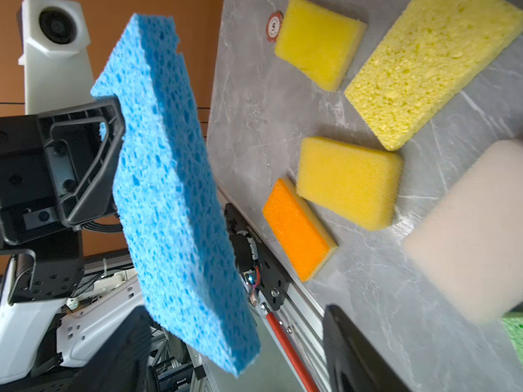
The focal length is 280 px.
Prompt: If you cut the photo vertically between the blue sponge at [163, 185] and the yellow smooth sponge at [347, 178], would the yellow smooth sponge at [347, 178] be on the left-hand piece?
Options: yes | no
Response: no

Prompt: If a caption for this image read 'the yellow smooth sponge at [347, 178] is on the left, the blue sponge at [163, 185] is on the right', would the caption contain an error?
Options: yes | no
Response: yes

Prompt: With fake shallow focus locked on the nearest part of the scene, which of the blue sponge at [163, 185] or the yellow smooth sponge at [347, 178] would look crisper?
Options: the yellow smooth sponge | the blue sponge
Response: the blue sponge

